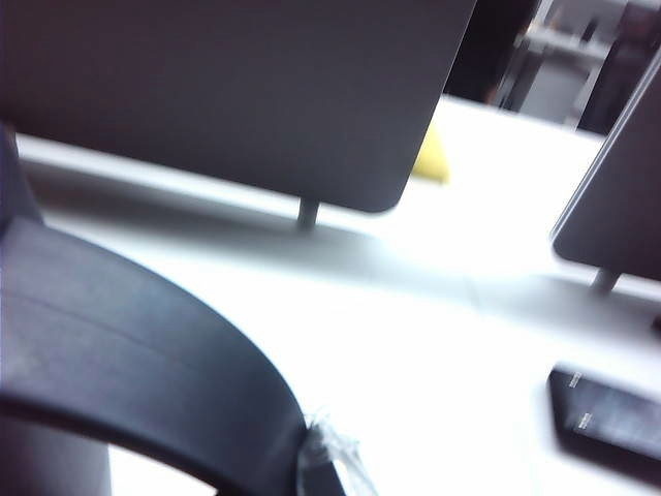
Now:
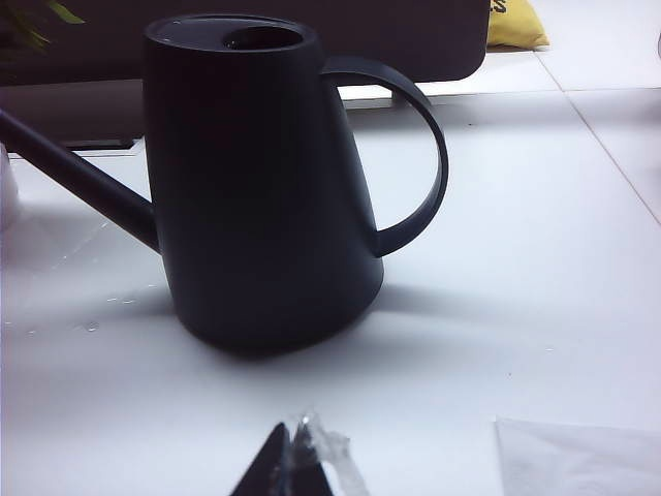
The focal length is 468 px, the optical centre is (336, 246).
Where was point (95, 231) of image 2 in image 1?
out of view
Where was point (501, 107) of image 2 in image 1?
[402, 262]
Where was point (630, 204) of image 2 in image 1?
[504, 441]
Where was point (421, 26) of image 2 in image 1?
[344, 165]
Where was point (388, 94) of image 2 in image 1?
[296, 209]
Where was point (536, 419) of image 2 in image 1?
out of view
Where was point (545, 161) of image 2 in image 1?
[434, 357]
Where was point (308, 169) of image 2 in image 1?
out of view
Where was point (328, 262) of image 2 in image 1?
out of view
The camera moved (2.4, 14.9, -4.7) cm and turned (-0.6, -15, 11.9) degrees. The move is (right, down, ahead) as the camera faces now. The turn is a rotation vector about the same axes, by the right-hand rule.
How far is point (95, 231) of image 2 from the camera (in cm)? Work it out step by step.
In image 1: out of view, so can't triangulate
Depth ~ 42.0 cm
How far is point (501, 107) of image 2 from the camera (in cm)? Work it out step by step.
In image 1: (402, 262)
Lens distortion: small
With the camera's turn undone = (402, 262) rotated by (0.6, 15, -11.9) degrees = (536, 230)
Shift in y = 230 - 107 = 123 px
Pixels from centre = 230 - 246 = -16 px
Depth = (focal length * move down - pixels from centre * move ahead) / shift = (468 * 14.9 - (-16) * (-4.7)) / 123 = (6973.2 - 75.2) / 123 = 6898 / 123 = 56.1 cm
